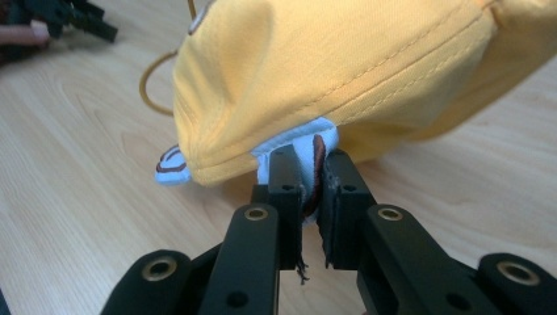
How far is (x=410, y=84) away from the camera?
0.087 m

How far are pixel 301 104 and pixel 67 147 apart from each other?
27.2cm

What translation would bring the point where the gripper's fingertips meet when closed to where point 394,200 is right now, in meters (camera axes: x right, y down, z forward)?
(0.079, 0.026, 0.101)

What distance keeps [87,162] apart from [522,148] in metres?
0.380

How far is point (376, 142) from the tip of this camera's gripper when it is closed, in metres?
0.050

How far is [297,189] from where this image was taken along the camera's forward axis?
78 millimetres

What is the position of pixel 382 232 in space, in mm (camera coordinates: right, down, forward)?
(24, 17, 64)

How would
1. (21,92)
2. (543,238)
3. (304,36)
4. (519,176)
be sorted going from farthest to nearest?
(21,92), (519,176), (543,238), (304,36)

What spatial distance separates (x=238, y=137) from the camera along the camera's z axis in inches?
4.63

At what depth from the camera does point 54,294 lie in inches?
7.06

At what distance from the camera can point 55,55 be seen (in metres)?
0.397

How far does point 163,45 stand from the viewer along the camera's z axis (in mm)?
401

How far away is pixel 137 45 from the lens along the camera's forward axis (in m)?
0.405

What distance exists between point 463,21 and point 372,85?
0.045m

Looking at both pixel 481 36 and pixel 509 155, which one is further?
pixel 509 155

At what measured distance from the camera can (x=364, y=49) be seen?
8.7 centimetres

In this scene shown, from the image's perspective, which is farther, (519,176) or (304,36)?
(519,176)

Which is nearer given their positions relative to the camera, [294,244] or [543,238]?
[294,244]

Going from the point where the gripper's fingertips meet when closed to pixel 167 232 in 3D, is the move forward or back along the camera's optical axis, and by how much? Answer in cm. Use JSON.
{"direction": "forward", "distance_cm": 9.2}

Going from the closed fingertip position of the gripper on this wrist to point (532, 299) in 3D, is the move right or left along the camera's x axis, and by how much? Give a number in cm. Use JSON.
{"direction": "right", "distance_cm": 3.5}

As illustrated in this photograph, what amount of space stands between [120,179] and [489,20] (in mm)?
259

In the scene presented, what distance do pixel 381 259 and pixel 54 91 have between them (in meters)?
0.410

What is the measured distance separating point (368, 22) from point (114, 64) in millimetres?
380

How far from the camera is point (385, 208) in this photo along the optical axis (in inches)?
2.90

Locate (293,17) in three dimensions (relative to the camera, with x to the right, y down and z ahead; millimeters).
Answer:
(6, -55, 113)

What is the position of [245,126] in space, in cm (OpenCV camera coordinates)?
(-1.3, -1.2, 11.2)

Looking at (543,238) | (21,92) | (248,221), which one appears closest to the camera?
(248,221)
